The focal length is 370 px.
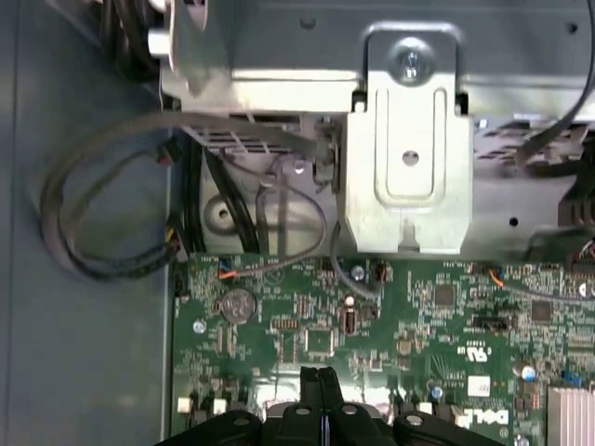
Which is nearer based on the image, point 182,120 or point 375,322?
point 182,120

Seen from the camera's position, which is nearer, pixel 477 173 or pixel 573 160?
pixel 573 160

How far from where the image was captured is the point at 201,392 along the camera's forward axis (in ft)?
0.72

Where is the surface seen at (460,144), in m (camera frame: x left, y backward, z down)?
(-0.061, -0.137, -0.031)

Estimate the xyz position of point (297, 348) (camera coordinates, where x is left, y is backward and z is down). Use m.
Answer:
(0.000, -0.220, 0.073)

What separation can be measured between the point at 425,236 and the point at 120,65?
0.14 metres

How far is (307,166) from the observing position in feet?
0.77

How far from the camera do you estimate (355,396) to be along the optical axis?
0.22 meters

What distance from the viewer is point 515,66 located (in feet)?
0.45

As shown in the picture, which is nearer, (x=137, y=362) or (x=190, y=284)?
(x=137, y=362)

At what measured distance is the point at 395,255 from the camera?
21.9cm

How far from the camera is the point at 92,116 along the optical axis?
138mm

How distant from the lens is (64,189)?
115 millimetres

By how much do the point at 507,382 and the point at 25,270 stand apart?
24.6 cm

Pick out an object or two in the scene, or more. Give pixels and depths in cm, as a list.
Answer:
- metal bracket [404,139]: 13.8 cm

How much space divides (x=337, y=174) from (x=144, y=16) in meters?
0.09

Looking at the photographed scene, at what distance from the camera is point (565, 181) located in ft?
0.76
